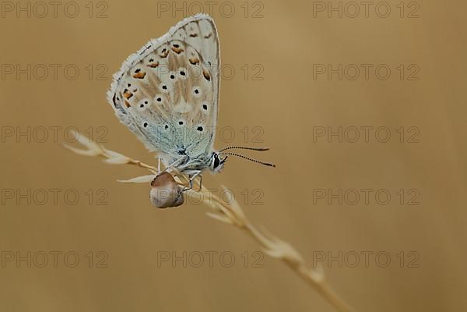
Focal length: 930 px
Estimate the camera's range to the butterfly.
~104 mm.
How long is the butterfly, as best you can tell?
~18 mm.
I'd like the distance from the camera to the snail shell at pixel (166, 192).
~85 mm.
